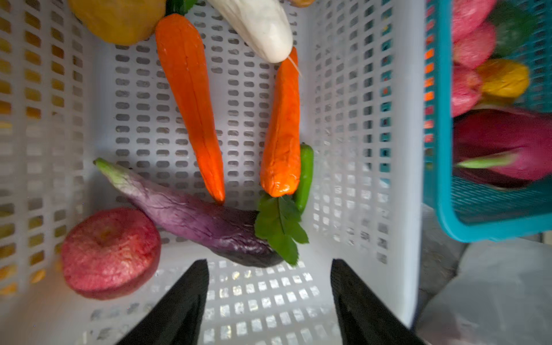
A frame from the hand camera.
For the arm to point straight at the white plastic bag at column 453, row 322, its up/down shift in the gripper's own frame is 21 centimeters down.
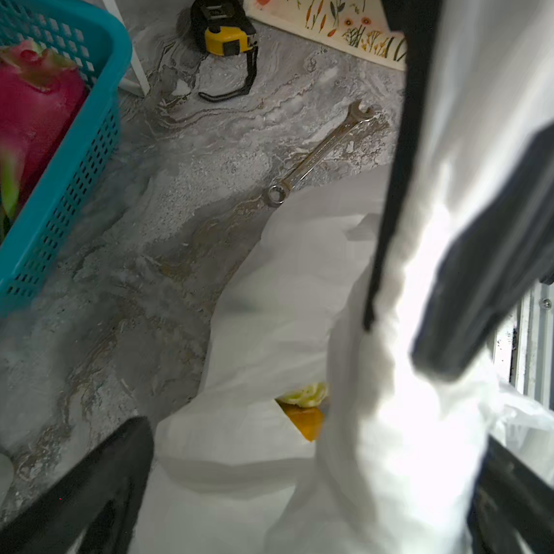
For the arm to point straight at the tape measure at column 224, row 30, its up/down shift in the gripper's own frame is 13 centimeters up.
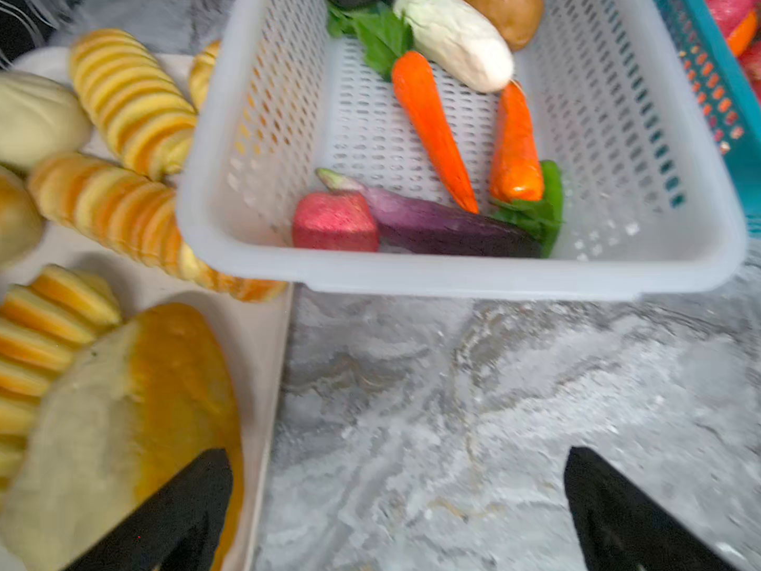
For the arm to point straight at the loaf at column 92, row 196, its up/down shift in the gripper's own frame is 2 centimeters up.
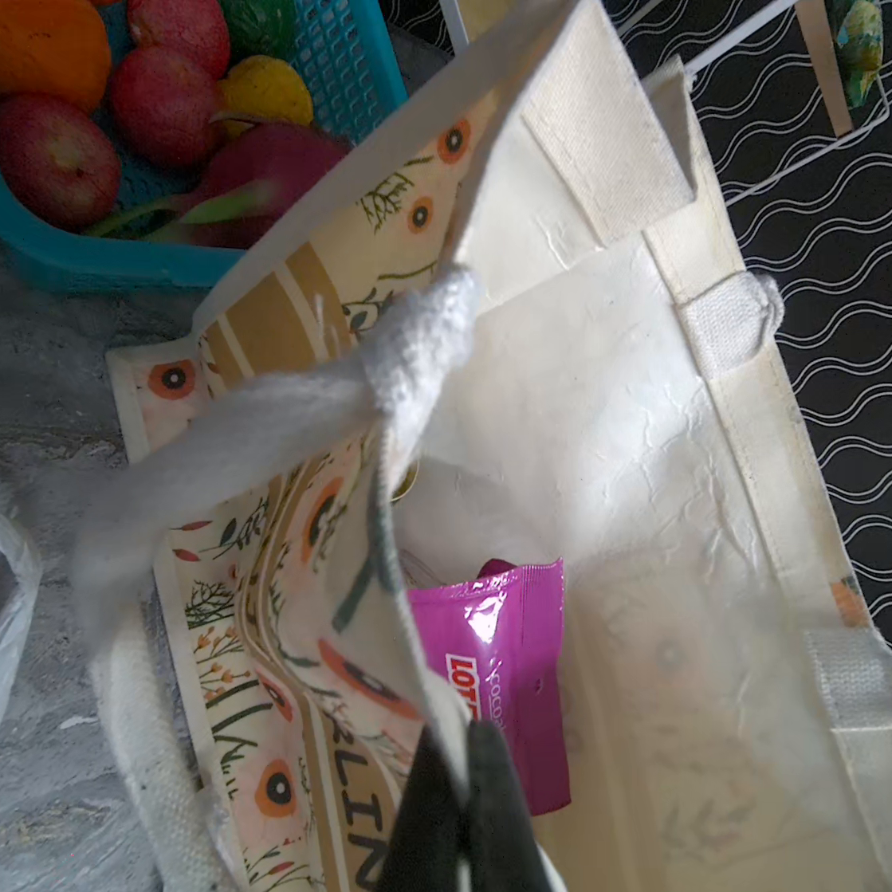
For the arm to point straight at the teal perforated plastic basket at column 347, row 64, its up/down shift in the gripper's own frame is 15 centimeters up.
